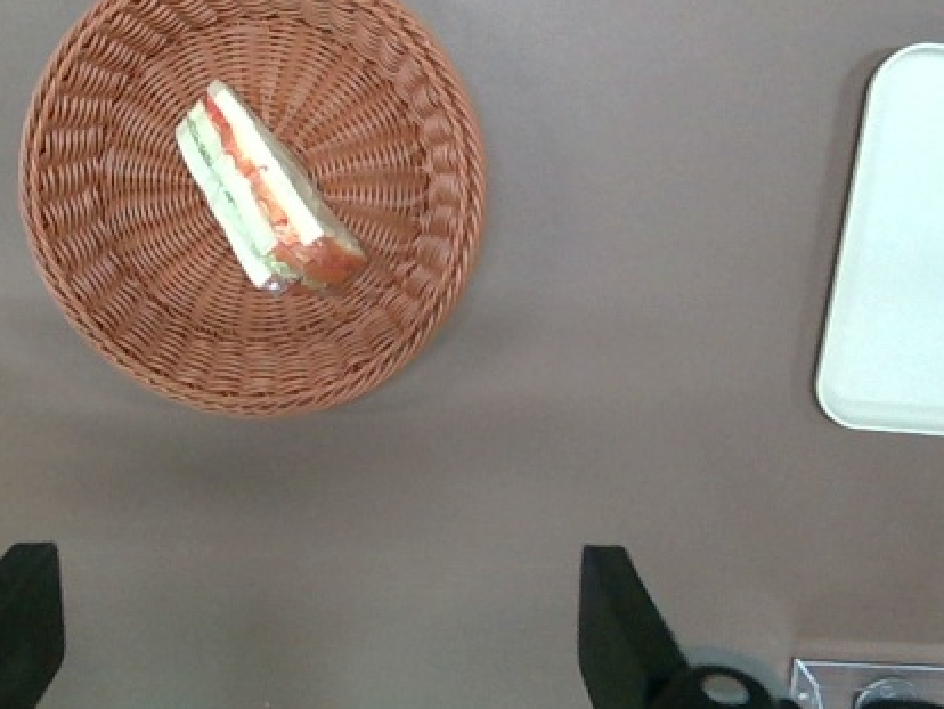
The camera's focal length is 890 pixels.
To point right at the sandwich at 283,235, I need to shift 0.05 m to the left and 0.02 m up.
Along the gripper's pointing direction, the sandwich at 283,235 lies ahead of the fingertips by 0.33 m.
